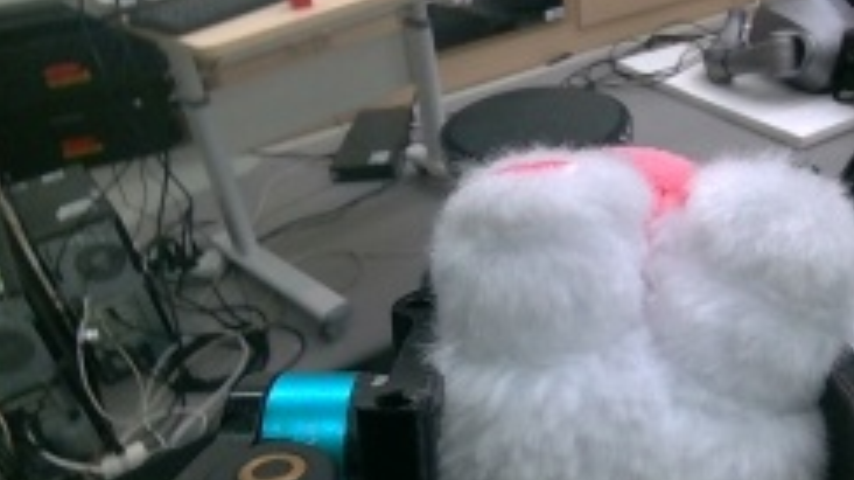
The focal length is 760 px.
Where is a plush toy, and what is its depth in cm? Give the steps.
Pixel: (645, 415)
Edge pixels: (441, 406), (822, 418)
Size in the image = √((822 − 441)² + (418 − 406)²) = 381 px
Physical size ≈ 4.1 cm
Depth = focal length × physical size ÷ size in the image = 760 × 4.1 ÷ 381 = 8.2 cm
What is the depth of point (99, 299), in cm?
140.3
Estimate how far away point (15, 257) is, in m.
1.235
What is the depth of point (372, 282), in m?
1.708
